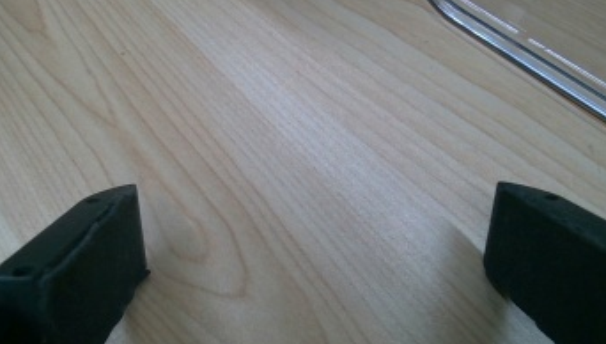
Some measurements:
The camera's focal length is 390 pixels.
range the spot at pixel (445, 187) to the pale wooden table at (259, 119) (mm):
58
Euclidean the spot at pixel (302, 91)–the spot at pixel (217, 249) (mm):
57
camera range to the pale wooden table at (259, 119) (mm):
119
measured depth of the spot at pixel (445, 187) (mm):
111
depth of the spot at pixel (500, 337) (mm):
93
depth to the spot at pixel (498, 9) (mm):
145
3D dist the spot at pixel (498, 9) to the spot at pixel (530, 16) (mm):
11
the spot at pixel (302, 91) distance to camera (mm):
125
